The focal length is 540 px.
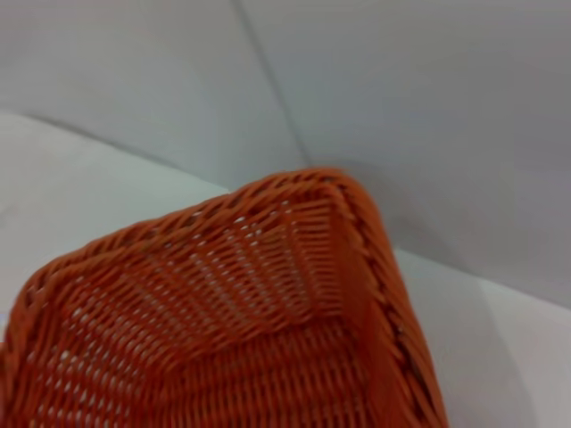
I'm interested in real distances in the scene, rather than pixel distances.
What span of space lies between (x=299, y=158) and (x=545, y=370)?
0.181m

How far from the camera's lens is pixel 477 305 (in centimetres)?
32.3

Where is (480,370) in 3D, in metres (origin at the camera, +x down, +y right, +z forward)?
(0.086, 0.104, 0.300)

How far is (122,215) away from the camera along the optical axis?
0.474 metres

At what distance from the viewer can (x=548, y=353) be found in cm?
29.4

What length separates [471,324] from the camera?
31.7 cm

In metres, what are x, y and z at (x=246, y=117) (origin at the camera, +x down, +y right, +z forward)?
(-0.060, -0.028, 0.331)

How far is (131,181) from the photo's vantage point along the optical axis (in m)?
0.499

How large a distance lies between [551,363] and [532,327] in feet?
0.072

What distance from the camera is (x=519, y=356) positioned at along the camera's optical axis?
0.298 meters

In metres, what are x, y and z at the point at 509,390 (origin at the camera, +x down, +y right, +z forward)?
(0.093, 0.116, 0.290)

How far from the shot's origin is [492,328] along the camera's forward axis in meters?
0.312

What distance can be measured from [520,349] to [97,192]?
383 millimetres

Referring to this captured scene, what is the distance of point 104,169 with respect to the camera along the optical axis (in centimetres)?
52.4

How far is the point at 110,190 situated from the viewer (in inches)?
19.80

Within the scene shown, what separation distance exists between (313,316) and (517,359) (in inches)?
5.05
